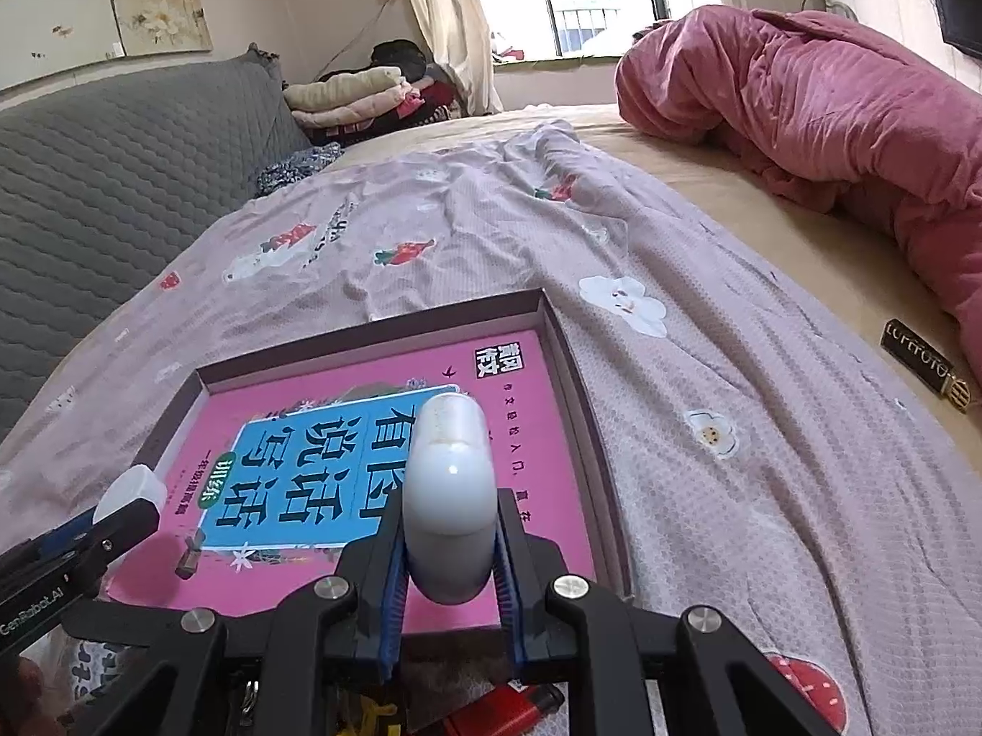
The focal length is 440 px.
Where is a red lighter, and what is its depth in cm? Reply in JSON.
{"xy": [500, 719], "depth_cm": 12.8}
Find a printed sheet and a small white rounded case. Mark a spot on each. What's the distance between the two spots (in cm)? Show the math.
Printed sheet: at (780, 498), depth ≈ 17.4 cm
Small white rounded case: at (449, 498), depth ≈ 8.9 cm
Gap in the image plane ≈ 17.0 cm
Depth gap = 17.4 - 8.9 = 8.5 cm
Distance = sqrt(gap in the image plane^2 + depth gap^2) = sqrt(17.0^2 + 8.5^2) = 19.0 cm
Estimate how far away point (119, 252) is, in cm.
71.7
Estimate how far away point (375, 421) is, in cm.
27.8
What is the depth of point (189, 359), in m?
0.427
